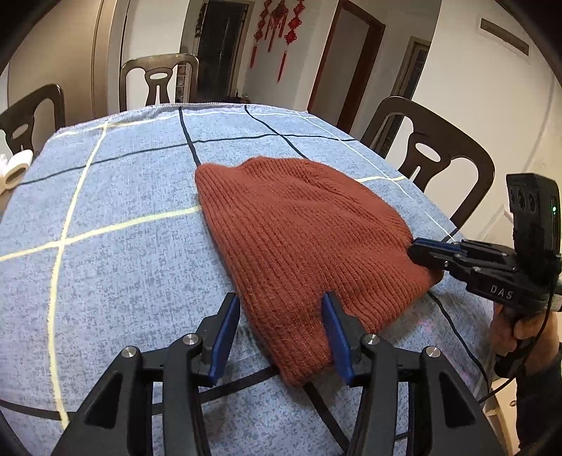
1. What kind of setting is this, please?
It is an indoor room with a cloth-covered table and dark chairs around it.
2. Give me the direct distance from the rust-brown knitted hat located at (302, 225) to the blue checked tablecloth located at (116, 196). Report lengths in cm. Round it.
20 centimeters
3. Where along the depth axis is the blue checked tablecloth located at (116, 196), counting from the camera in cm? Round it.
The camera is 18 centimeters from the blue checked tablecloth located at (116, 196).
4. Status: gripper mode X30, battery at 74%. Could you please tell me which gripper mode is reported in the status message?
X30
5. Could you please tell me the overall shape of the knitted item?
Roughly triangular, with rounded corners
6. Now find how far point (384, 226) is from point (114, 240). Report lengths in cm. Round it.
About 24 centimeters, straight-line.
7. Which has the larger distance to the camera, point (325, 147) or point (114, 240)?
Point (325, 147).
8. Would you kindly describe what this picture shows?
A rust-brown knitted item lies on a table with a blue checked cloth, with black gripper jaws in front of it, a hand holding another black device at the right, and dark chairs around the table.
